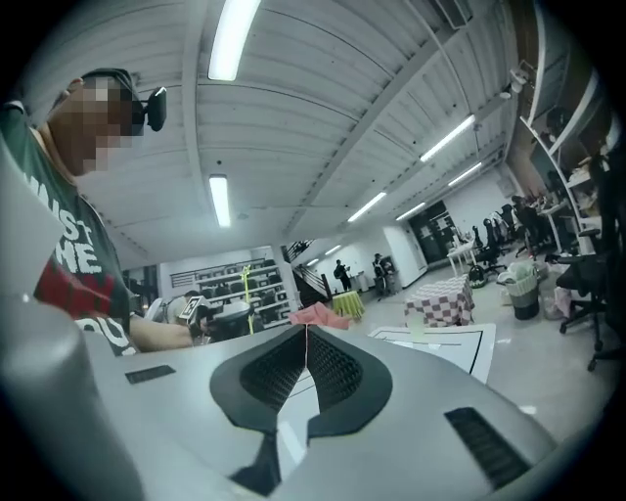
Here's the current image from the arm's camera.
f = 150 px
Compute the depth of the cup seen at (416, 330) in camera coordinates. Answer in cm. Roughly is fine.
51 centimeters
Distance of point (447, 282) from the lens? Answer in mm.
1359 millimeters
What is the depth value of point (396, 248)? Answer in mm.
4868 millimeters
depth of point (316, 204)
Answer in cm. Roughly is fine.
336 centimeters
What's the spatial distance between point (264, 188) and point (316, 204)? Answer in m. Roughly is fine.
1.36 meters
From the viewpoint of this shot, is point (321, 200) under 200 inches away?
yes
